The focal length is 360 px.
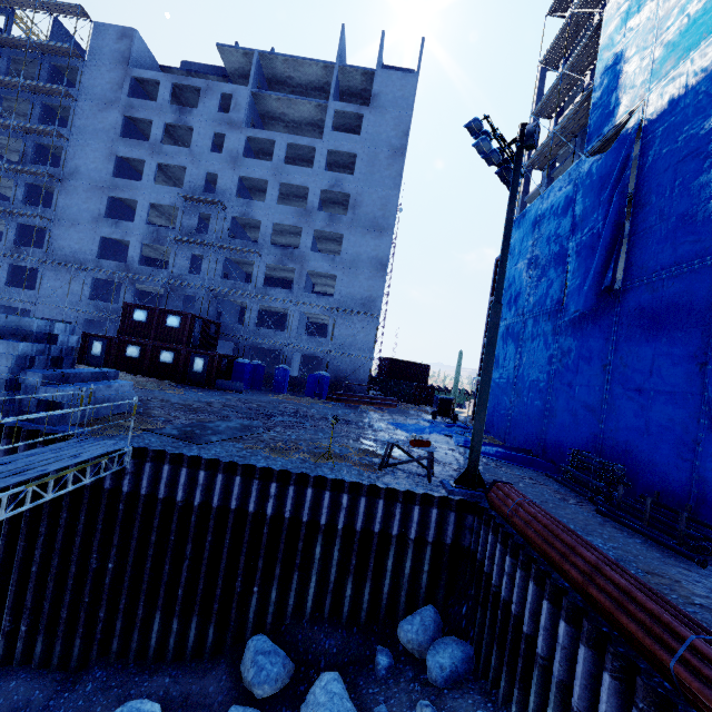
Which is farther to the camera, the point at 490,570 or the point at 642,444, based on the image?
the point at 642,444

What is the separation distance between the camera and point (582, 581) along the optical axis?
5598 mm

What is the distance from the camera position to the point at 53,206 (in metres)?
34.1

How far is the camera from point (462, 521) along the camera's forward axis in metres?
9.93

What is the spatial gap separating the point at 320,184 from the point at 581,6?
2196 cm

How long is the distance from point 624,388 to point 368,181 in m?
29.2

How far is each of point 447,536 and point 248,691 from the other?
242 inches

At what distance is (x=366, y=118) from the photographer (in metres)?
34.7

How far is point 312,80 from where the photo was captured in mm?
37375

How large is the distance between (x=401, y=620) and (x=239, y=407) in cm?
1383

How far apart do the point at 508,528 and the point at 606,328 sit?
10590 millimetres

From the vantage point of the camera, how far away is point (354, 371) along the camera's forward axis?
3356 cm

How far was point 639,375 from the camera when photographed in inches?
498

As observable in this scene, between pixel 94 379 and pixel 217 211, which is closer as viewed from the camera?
pixel 94 379

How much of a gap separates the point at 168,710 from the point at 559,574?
9.60 metres

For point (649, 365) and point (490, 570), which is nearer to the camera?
point (490, 570)

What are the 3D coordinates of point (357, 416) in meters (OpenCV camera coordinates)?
(0.11, 4.05, 23.77)

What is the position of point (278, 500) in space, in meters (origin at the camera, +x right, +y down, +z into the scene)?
(-2.15, 4.02, 9.92)

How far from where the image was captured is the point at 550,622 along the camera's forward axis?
6.09 metres

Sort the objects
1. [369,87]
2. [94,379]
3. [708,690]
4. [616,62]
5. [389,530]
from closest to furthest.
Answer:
1. [708,690]
2. [389,530]
3. [94,379]
4. [616,62]
5. [369,87]

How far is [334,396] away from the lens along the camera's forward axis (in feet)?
94.6

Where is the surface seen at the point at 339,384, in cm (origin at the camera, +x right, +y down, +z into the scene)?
(-153, 268, 3369)

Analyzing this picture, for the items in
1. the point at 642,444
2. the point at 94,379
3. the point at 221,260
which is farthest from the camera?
the point at 221,260
